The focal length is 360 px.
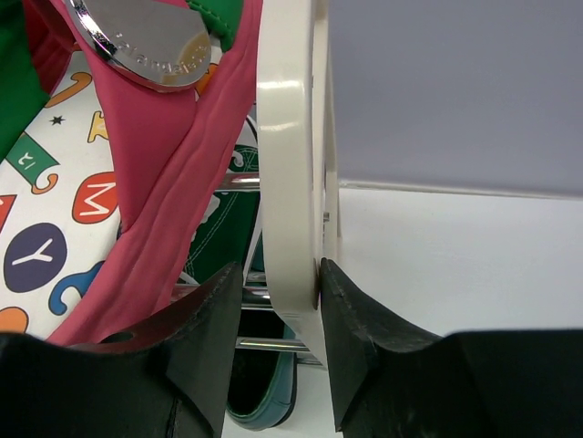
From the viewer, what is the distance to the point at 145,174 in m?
0.13

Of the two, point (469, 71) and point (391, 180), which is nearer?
point (469, 71)

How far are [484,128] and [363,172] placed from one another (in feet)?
0.59

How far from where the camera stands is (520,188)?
513 mm

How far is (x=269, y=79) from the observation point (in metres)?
0.11

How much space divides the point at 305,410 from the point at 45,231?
40.1cm

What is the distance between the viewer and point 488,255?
1.604 ft

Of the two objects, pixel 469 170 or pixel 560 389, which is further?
pixel 469 170

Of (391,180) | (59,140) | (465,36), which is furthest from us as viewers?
(391,180)

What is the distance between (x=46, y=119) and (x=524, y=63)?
0.39 m

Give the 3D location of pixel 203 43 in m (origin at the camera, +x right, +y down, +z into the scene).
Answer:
(-0.034, -0.068, 0.137)

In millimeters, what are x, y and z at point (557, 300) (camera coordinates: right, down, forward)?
(334, 100, 451)

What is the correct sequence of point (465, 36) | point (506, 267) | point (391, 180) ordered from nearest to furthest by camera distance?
point (465, 36) < point (506, 267) < point (391, 180)

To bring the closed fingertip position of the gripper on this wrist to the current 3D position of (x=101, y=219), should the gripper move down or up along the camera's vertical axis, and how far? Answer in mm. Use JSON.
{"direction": "up", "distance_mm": 20}

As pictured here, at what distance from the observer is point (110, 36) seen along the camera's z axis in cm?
11.0

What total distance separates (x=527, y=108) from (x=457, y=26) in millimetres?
135

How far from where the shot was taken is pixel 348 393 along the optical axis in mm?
75

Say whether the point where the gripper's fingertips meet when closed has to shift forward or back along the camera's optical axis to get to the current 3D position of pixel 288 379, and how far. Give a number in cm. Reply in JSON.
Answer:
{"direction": "forward", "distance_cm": 22.1}

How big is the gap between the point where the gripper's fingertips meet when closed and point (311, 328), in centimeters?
3.1

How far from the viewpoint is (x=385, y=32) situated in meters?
0.34

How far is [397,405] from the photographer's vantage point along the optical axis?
0.05 meters

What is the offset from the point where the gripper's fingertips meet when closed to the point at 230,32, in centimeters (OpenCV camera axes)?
(-2.2, -10.1, 0.5)

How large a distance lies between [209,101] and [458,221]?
18.11 inches

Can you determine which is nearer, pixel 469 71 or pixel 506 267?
pixel 469 71

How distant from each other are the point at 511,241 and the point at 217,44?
48.7 cm

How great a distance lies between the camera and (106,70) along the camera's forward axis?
11.2 cm

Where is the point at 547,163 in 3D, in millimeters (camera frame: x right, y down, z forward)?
(326, -74, 456)
